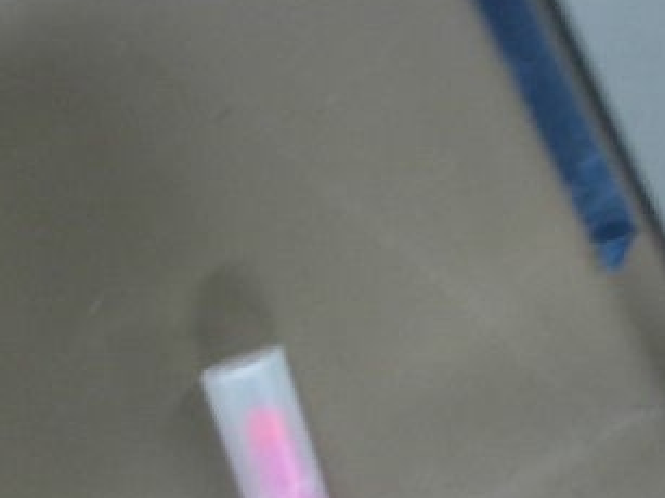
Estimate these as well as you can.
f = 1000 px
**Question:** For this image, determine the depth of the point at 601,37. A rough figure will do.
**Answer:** About 19 cm from the camera.

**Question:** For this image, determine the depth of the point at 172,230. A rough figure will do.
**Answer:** About 19 cm from the camera.

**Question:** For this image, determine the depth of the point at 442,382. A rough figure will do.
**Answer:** About 20 cm from the camera.

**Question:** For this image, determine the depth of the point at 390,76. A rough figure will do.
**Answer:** About 19 cm from the camera.

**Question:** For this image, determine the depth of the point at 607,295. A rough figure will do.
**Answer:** About 20 cm from the camera.

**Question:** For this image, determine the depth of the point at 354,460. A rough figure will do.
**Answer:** About 20 cm from the camera.

